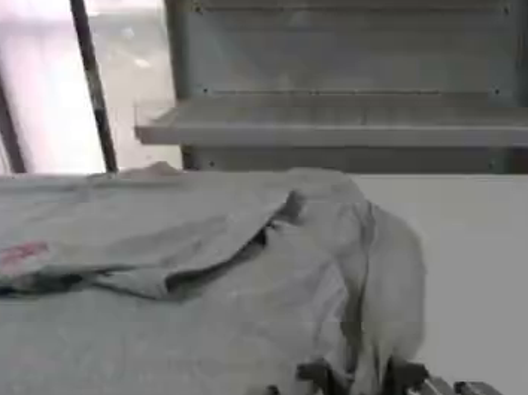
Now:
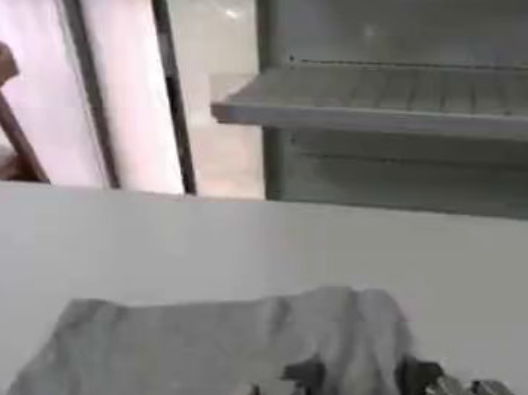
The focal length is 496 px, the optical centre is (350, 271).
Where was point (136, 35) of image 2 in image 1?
[52, 77]
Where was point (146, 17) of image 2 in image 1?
[67, 60]
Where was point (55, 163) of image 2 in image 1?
out of view
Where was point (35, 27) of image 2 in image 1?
out of view
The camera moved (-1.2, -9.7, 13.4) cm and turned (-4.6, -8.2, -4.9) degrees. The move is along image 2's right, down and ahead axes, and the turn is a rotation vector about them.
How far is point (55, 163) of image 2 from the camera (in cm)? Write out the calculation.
Match in image 1: out of view, so can't triangulate
Depth by eye ~ 181.8 cm
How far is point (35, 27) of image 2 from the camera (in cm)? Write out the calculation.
Match in image 1: out of view, so can't triangulate
Depth by eye ~ 156.2 cm
